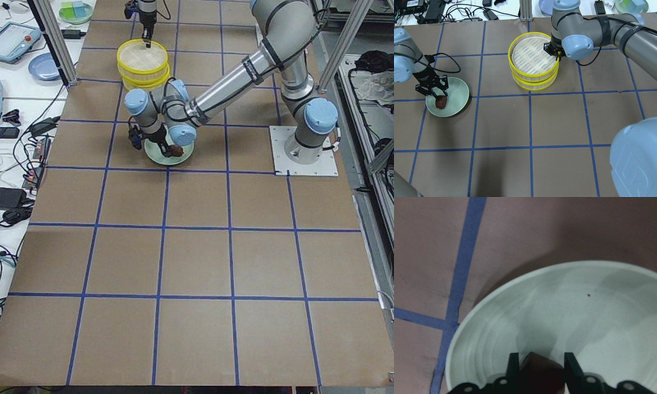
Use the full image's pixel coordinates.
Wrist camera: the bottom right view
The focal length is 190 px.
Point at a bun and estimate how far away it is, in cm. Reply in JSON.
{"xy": [538, 373], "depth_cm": 14.1}
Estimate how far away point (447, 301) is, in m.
0.149
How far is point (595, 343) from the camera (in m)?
0.161
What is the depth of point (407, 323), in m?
0.157
